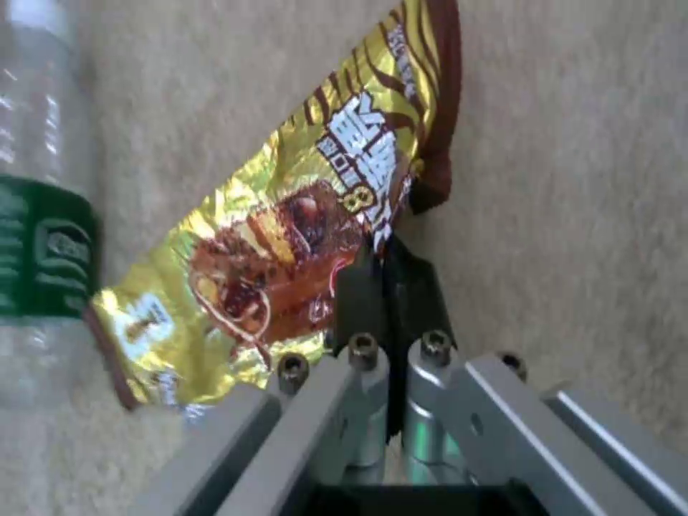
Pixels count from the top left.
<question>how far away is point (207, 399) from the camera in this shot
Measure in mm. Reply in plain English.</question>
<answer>The estimated depth of point (207, 399) from the camera is 151 mm.</answer>
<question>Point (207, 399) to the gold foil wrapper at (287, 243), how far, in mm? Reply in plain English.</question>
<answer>In the real scene, point (207, 399) and the gold foil wrapper at (287, 243) are separated by 63 mm, point to point.</answer>
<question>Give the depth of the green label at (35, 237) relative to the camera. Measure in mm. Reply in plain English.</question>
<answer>Along the camera's viewing axis, the green label at (35, 237) is 182 mm out.</answer>
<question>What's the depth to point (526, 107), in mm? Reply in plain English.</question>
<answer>Looking through the camera, point (526, 107) is about 135 mm away.</answer>
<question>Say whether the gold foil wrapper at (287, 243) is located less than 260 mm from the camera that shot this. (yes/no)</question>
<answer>yes</answer>
